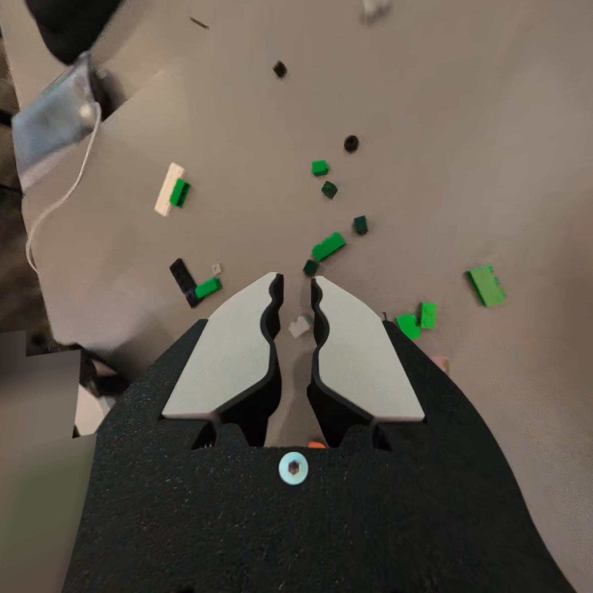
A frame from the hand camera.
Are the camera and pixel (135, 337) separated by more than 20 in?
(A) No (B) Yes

A

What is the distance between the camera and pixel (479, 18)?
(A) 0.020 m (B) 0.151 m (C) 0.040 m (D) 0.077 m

B

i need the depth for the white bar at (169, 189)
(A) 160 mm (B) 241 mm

B

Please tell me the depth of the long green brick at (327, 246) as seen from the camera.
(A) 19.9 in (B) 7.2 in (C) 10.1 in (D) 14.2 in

B

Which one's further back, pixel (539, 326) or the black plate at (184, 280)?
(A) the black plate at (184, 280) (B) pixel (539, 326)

A

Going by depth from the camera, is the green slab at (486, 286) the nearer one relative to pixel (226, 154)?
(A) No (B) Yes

B

